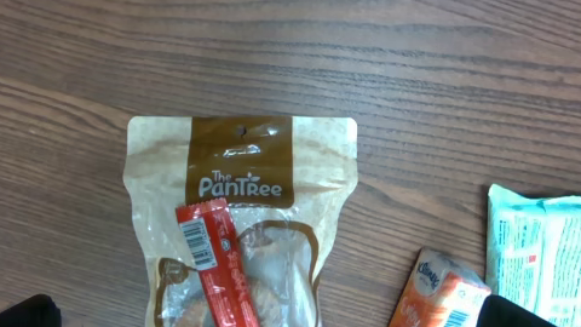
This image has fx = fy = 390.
- Find the depth of the spot at pixel (454,141). [m]
- Approximately 0.284 meters
- what depth is the spot at pixel (64,36) at
[m]
- Approximately 0.255 meters
- Please tell me the depth of the spot at pixel (345,300) as seen from the camera. [m]
- Approximately 0.293 meters
- The spot at pixel (139,230) closer than 0.62 meters to the lens?
- Yes
- Range to the spot at pixel (377,115) in m?
- Approximately 0.278 meters
- Tell me the distance from the viewpoint to the spot at pixel (362,250). [m]
- Approximately 0.289 meters
- Where along the depth axis is the spot at pixel (448,132), counting from the camera in m?
- Approximately 0.283 meters
